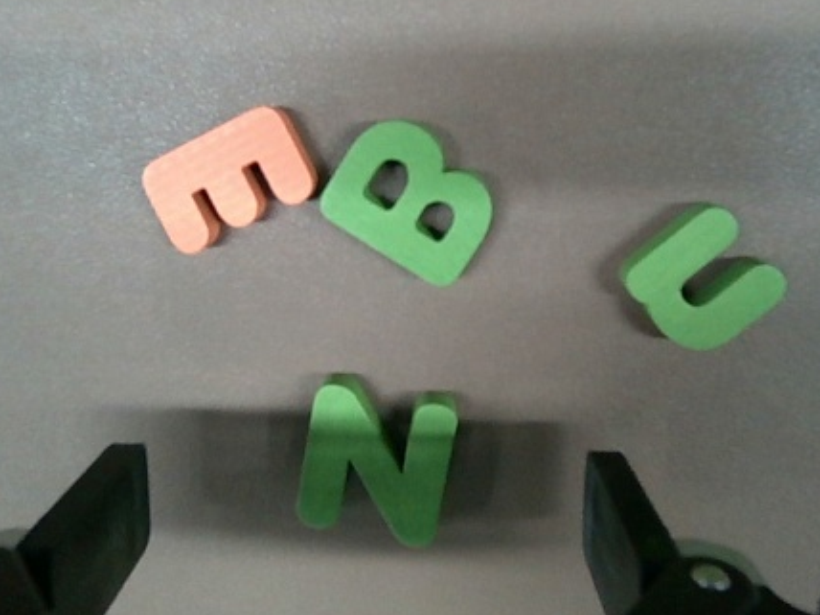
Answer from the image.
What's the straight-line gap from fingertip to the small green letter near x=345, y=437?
1.9cm
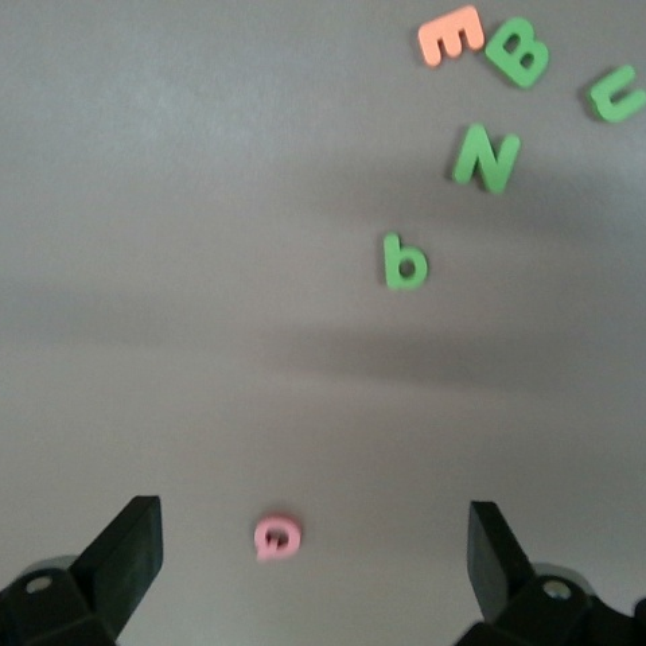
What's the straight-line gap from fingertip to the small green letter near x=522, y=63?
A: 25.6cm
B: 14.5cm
A: 25.6cm
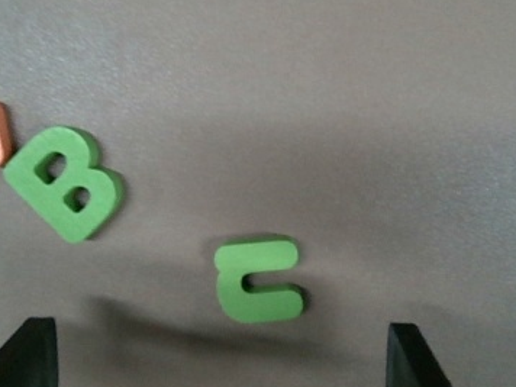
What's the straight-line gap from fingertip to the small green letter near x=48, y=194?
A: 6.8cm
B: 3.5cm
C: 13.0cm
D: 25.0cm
A: 6.8cm
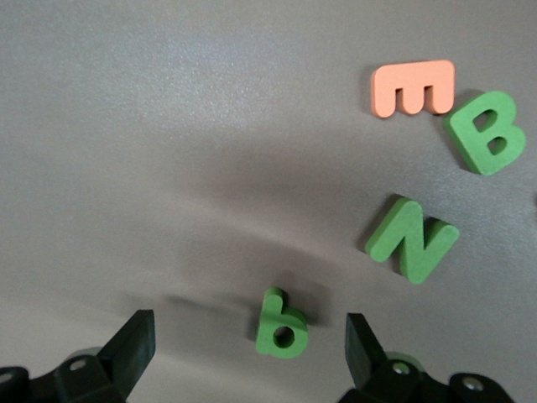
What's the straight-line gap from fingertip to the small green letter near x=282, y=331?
1.6cm
